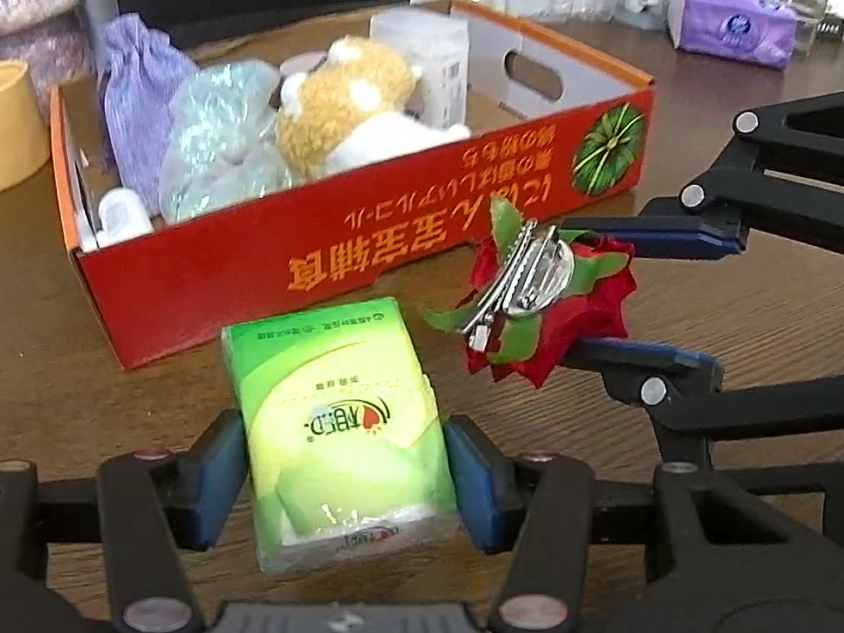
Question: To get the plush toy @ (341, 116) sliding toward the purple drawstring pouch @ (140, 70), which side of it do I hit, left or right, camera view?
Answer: right

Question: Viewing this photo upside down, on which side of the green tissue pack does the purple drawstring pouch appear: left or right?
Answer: right

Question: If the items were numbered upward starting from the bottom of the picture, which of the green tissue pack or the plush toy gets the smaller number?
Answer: the green tissue pack

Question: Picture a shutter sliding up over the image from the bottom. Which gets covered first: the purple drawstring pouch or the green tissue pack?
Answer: the green tissue pack

